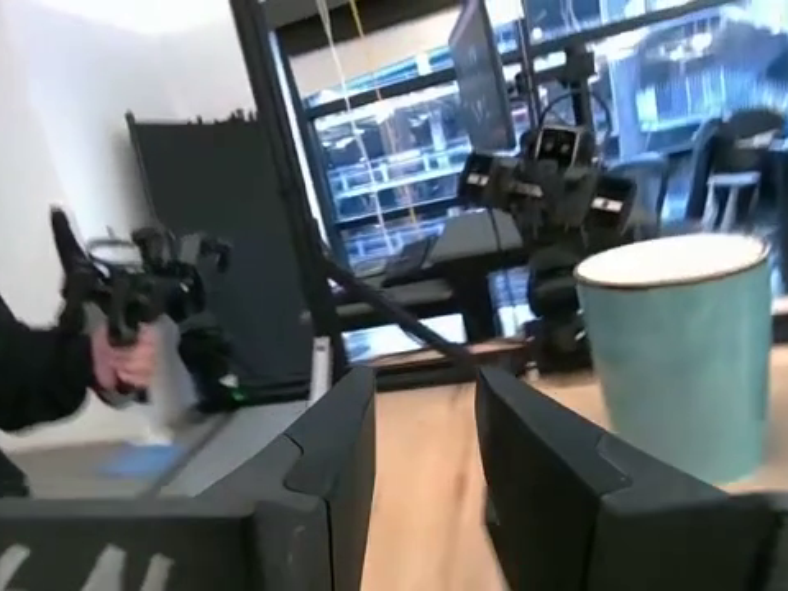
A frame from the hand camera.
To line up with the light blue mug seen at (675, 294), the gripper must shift right.
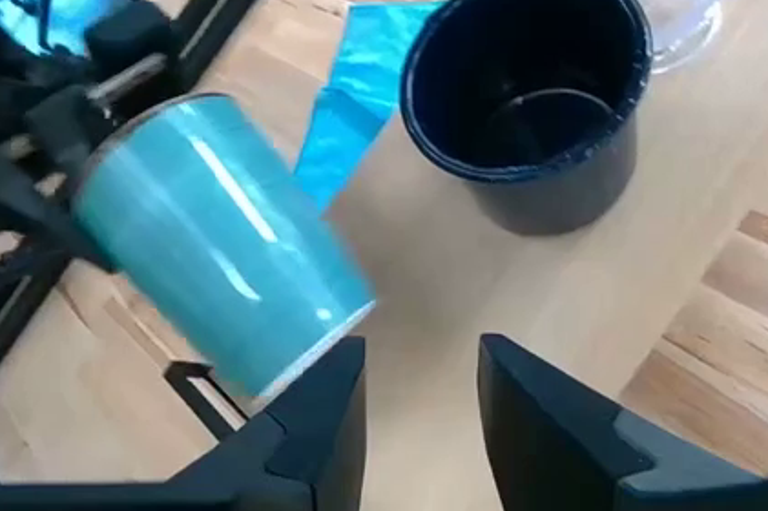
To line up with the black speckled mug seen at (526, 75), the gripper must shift right.
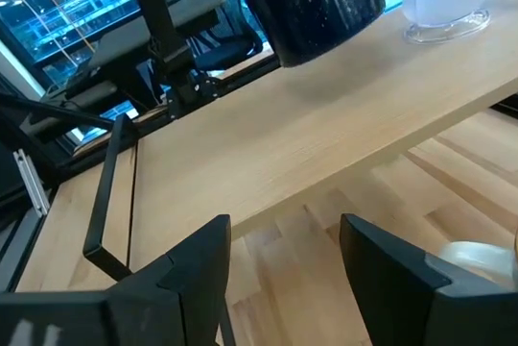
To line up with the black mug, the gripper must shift right.
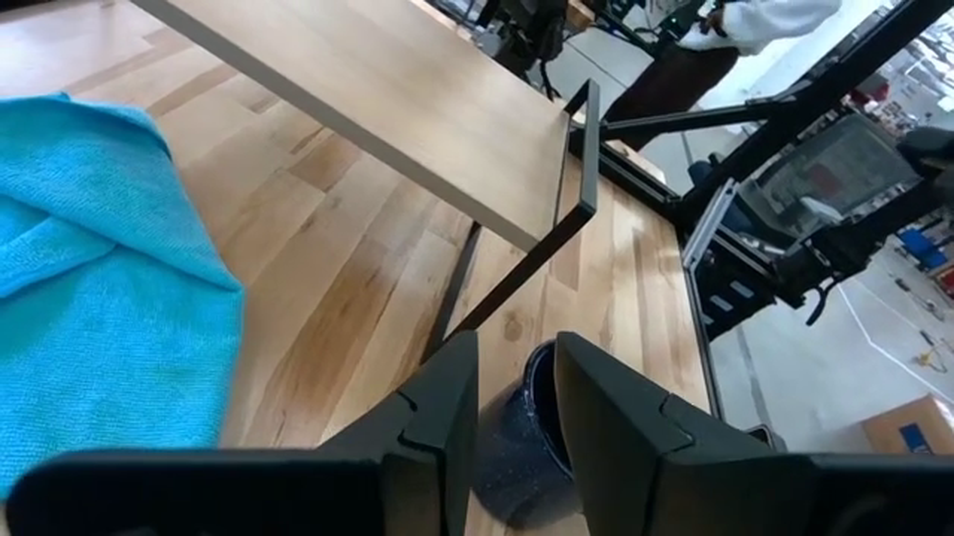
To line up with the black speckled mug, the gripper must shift right.
